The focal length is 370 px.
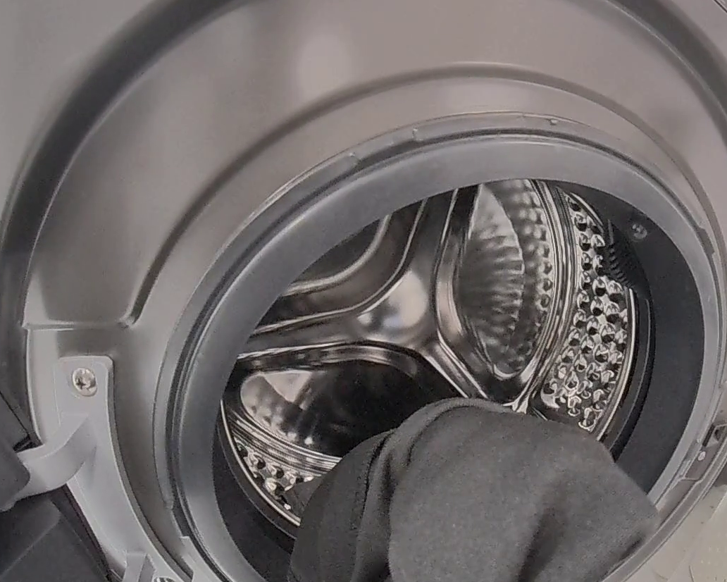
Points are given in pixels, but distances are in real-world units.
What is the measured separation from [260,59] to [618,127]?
0.433 feet

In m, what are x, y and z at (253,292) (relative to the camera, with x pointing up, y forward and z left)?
(0.000, 0.119, 0.035)

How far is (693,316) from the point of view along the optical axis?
0.505 feet

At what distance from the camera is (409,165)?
4.48 inches

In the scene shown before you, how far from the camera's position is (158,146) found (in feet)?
0.35

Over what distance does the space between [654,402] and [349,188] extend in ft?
0.85

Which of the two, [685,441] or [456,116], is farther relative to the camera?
[685,441]

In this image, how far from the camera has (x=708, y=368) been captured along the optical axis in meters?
0.16

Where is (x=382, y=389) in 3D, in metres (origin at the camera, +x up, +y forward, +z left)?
(-0.126, 0.467, -0.021)

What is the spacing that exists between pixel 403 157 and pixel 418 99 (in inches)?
0.80

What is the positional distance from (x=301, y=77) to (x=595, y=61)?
10.6cm

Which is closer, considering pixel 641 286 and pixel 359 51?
pixel 359 51

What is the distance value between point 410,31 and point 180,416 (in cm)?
14.9

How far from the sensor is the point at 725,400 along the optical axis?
6.84 inches

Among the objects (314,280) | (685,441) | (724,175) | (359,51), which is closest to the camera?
(359,51)

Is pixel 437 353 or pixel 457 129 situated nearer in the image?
pixel 457 129

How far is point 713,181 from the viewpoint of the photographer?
5.10 inches

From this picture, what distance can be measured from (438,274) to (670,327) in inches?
10.25

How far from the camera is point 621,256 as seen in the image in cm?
19.1

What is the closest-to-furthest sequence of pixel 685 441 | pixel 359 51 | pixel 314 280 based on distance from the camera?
pixel 359 51
pixel 685 441
pixel 314 280

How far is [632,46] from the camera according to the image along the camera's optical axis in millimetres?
110

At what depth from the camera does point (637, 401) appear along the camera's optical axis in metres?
0.23

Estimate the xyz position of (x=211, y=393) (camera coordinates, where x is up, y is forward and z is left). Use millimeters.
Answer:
(-34, 125, 54)
